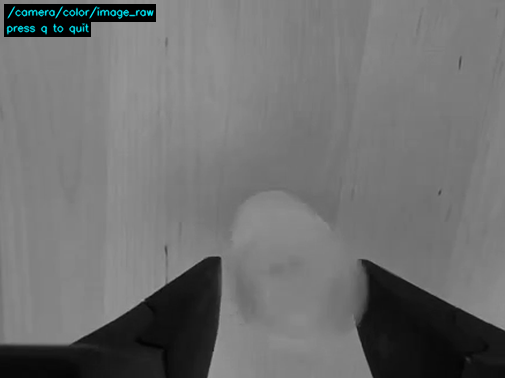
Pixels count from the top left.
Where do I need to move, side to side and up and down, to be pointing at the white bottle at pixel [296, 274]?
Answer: Right by 0.1 centimetres, up by 0.4 centimetres
